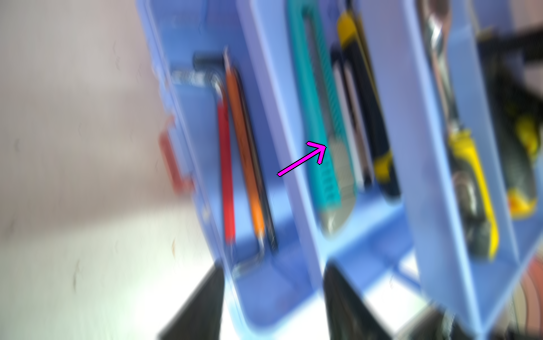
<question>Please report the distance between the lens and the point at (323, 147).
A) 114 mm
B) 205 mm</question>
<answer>A</answer>
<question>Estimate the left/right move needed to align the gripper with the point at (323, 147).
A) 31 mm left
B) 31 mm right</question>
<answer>B</answer>
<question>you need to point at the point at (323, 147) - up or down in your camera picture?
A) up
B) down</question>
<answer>A</answer>
